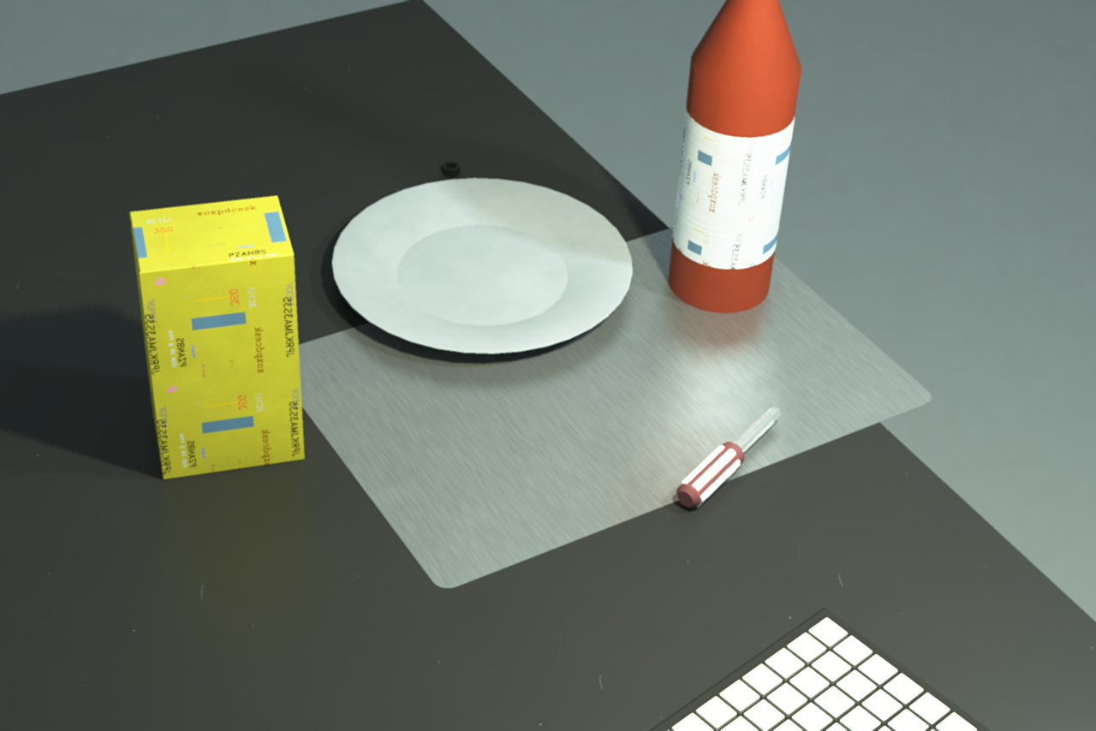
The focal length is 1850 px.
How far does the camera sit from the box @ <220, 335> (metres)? 1.13
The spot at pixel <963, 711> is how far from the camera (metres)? 1.05
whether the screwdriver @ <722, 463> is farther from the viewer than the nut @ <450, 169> Nope.
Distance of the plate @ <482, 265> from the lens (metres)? 1.38
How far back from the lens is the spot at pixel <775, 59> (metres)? 1.24
